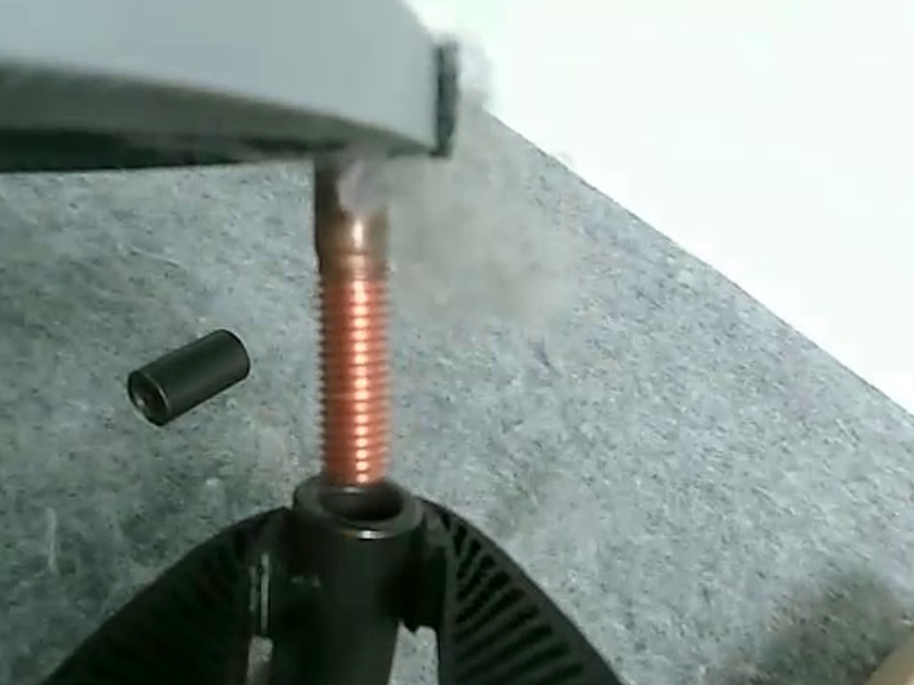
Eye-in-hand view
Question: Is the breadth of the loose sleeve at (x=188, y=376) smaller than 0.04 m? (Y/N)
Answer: Y

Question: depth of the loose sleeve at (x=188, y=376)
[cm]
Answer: 24 cm

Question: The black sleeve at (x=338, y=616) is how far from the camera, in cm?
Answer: 11 cm

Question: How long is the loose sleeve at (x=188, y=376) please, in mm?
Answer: 37 mm

